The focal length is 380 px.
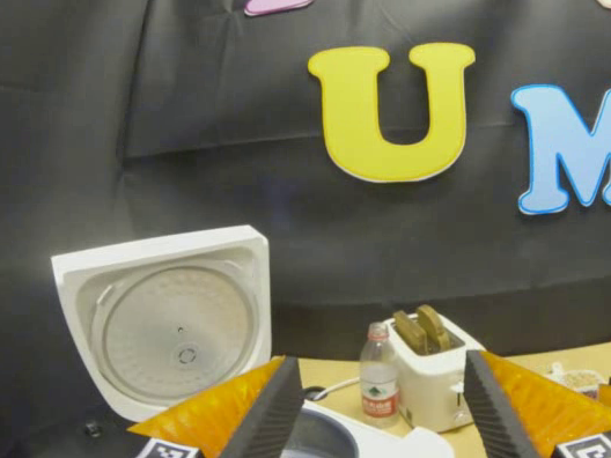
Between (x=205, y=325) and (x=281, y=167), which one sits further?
(x=281, y=167)

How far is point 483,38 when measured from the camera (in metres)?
0.650

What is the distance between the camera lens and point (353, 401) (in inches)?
28.08

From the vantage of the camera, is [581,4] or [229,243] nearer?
[229,243]

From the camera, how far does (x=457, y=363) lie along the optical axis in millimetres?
524

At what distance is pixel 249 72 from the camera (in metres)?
0.798

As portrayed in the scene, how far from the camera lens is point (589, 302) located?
67.4 centimetres

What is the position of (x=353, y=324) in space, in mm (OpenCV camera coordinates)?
(105, 256, 838)

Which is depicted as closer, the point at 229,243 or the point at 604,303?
the point at 229,243

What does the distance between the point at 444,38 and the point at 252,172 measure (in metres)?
0.558

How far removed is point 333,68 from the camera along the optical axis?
0.741 meters

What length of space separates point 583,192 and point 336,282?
2.012 ft

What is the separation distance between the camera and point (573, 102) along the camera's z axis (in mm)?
614

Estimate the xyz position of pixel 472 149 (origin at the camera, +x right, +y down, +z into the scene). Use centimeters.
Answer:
(34.9, -18.9, 70.3)

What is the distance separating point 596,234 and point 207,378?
2.759 feet

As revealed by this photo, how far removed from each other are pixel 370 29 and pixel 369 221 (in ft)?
1.641

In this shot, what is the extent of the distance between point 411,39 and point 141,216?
82.2 centimetres

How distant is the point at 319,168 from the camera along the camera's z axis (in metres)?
0.792

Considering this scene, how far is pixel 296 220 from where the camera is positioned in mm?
823

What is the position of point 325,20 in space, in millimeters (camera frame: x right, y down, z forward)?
(24, -551, 739)

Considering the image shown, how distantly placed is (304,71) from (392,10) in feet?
0.868
